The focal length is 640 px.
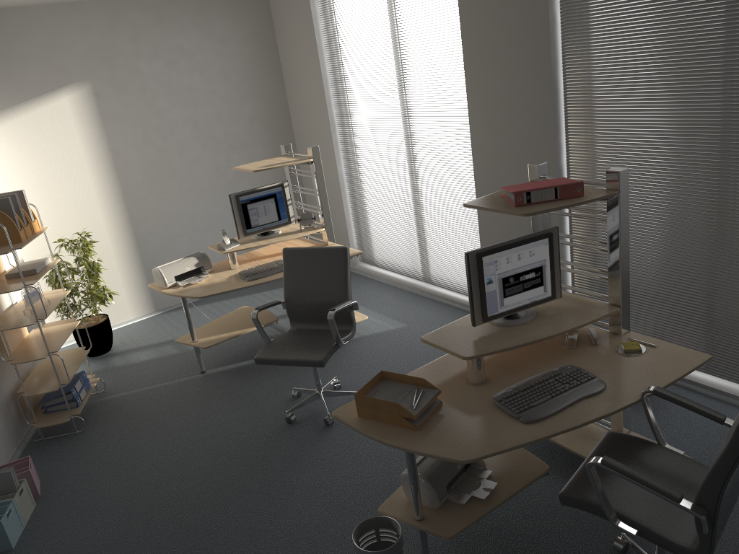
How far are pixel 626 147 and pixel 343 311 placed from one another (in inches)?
80.5

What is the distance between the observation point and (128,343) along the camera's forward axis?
19.6 ft

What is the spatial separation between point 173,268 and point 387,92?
2372 millimetres

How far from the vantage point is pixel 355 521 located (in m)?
3.29

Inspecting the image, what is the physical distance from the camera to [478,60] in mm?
4541

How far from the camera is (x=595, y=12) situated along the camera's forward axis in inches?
149

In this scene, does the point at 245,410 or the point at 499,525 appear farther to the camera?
the point at 245,410

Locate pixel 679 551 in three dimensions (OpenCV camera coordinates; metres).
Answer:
(1.07, 0.95, 2.22)

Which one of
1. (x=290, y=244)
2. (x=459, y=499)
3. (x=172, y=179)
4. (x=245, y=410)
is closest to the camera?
(x=459, y=499)

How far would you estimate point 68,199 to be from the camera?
5904 mm

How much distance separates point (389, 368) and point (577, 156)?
6.53 feet

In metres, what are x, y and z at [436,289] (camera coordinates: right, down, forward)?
(0.62, 0.12, 5.95)

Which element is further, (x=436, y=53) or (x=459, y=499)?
(x=436, y=53)

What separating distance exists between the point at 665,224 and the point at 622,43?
109 centimetres

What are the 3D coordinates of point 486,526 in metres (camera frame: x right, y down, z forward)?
(0.57, 1.21, 3.12)

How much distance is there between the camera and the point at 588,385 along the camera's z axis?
278 cm

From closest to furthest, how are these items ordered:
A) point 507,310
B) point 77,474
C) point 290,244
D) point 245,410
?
point 507,310
point 77,474
point 245,410
point 290,244

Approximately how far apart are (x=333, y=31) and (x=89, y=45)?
2.20m

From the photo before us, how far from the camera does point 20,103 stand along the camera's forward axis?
5.53m

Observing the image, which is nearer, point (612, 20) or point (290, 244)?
point (612, 20)

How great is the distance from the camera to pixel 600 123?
3976 mm

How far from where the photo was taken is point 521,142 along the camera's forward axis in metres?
4.45

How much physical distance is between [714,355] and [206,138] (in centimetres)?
497
